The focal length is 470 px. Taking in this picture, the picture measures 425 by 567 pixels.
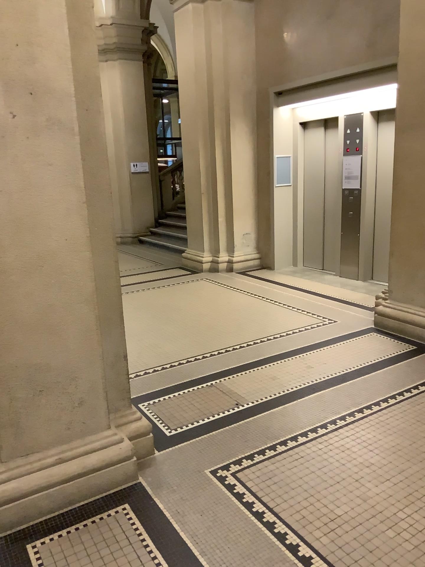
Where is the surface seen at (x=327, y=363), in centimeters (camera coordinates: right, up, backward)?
(94, -70, -383)

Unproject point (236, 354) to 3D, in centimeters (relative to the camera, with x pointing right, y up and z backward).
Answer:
(22, -68, -413)

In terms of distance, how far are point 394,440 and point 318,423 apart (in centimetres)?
45

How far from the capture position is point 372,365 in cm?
372

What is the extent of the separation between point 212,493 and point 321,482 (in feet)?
1.82

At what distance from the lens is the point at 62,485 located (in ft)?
7.54

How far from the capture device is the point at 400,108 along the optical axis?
13.6 ft

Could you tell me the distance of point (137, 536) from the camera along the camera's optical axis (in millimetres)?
2096

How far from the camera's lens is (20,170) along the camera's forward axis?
2021 millimetres

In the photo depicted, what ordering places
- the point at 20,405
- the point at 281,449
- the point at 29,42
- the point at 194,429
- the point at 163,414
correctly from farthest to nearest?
the point at 163,414, the point at 194,429, the point at 281,449, the point at 20,405, the point at 29,42

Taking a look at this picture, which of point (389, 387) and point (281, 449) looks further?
point (389, 387)

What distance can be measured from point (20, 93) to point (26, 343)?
110 centimetres

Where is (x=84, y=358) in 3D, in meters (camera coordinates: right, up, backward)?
(-0.63, -0.41, -2.34)

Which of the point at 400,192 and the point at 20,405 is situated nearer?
the point at 20,405

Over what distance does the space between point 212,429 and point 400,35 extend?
362cm

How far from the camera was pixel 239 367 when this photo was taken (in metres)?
3.85

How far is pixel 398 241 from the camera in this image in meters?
4.36

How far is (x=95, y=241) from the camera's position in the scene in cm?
230

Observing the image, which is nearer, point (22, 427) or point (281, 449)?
point (22, 427)

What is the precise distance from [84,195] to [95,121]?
1.27ft

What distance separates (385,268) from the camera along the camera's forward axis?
498cm

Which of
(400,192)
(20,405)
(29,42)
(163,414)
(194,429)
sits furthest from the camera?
(400,192)

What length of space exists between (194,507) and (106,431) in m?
0.60
